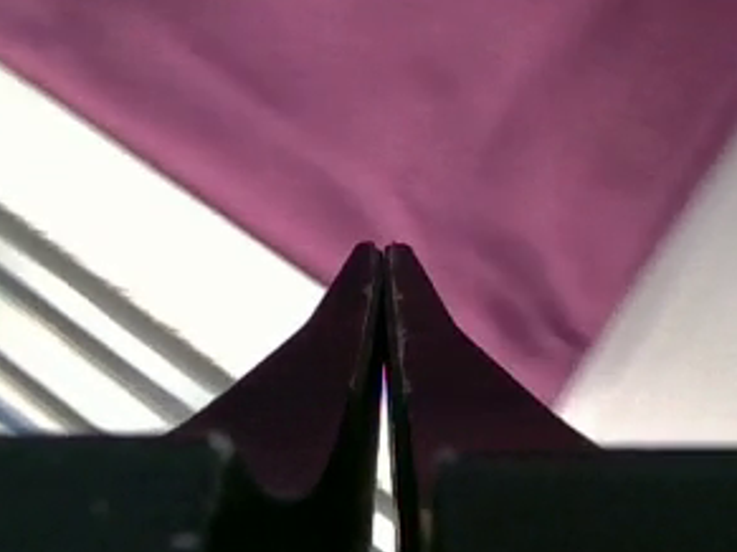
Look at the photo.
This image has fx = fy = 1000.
measured depth of the spot at (224, 348) - 25.2 cm
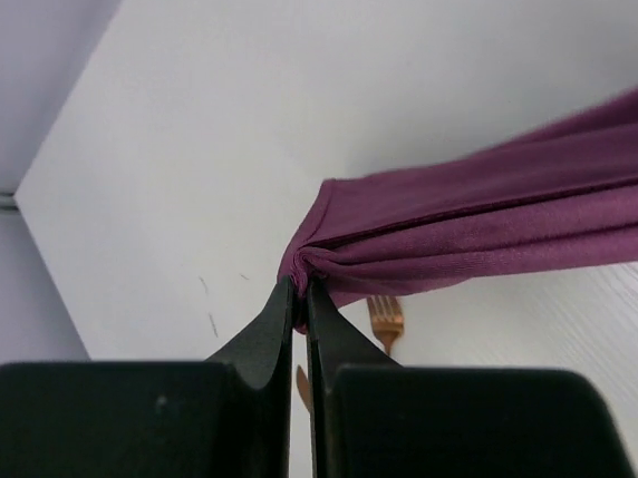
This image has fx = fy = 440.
measured depth of the spot at (110, 298) - 52.4 cm
